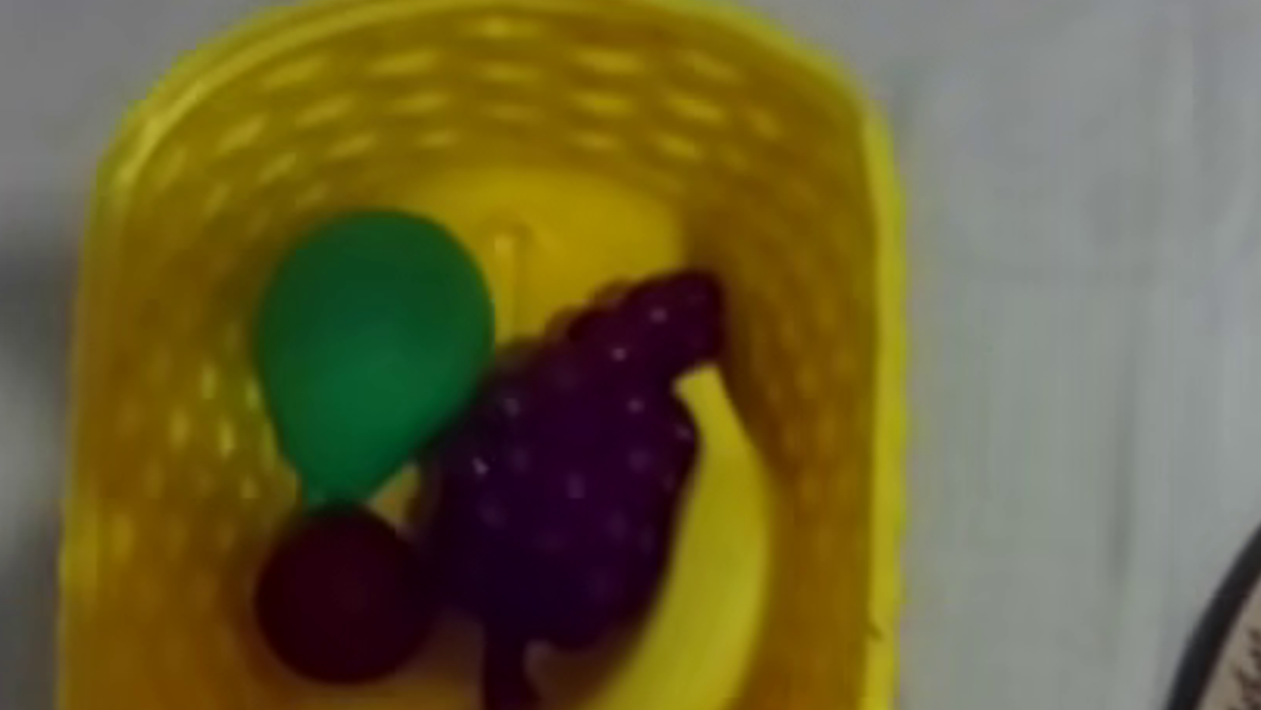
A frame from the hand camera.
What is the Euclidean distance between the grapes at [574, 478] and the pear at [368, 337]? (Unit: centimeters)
About 6.5 cm apart.

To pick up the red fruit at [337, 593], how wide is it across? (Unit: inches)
Somewhere near 1.9 in.

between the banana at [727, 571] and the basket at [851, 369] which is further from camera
My answer is the banana.

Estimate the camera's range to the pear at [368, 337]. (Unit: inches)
12.0 in.

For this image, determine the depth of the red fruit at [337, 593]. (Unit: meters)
The camera is 0.321 m from the red fruit at [337, 593].

